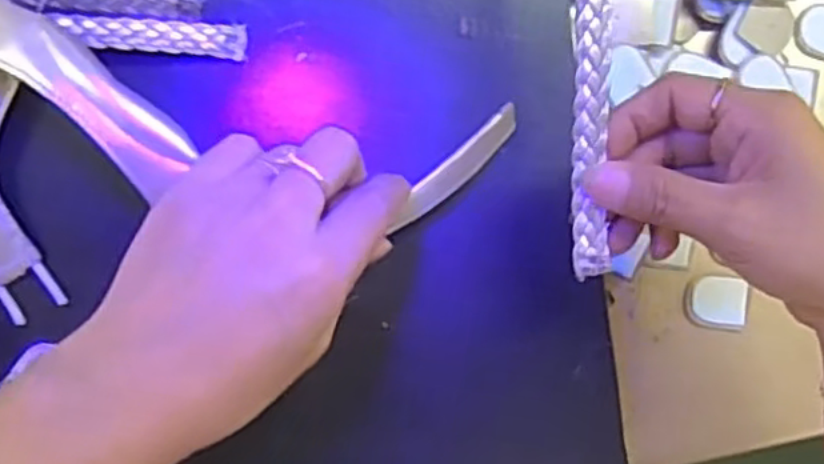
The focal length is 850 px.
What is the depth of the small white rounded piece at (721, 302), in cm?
41.9
